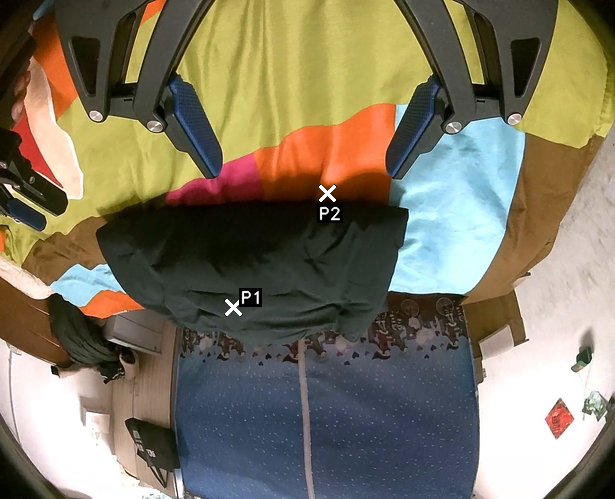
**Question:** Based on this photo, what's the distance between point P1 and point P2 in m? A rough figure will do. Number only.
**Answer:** 0.21

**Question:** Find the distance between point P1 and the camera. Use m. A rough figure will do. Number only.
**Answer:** 0.33

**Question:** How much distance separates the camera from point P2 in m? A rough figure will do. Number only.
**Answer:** 0.31

